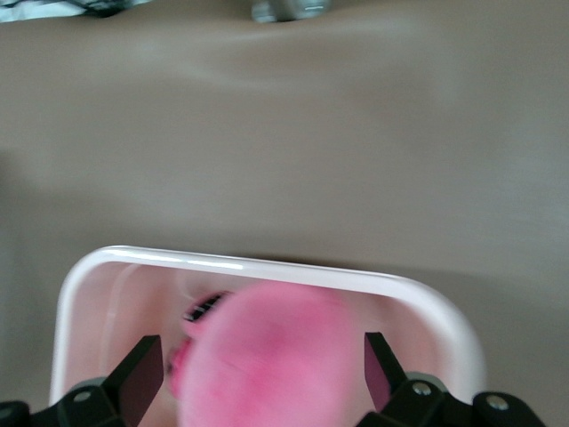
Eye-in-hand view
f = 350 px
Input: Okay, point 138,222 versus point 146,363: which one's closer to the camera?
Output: point 146,363
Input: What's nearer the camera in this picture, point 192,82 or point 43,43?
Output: point 192,82
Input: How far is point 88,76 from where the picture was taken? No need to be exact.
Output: 48 cm
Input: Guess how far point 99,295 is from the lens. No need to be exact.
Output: 31 cm
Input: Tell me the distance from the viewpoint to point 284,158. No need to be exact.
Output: 40 cm
